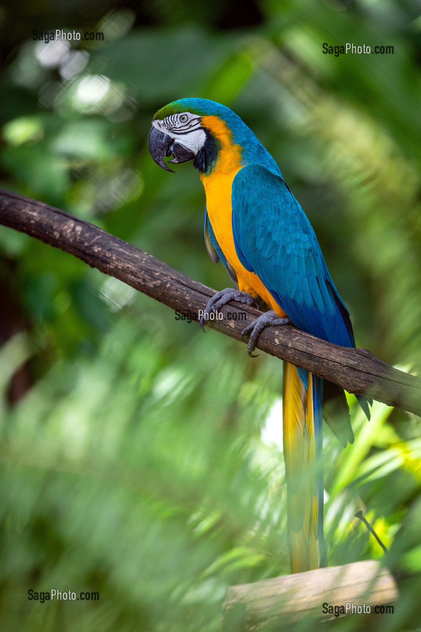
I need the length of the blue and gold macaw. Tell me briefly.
around 80 cm
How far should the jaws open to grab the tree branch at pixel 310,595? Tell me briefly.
9 cm, roughly.
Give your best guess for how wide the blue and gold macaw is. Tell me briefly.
Roughly 20 cm.
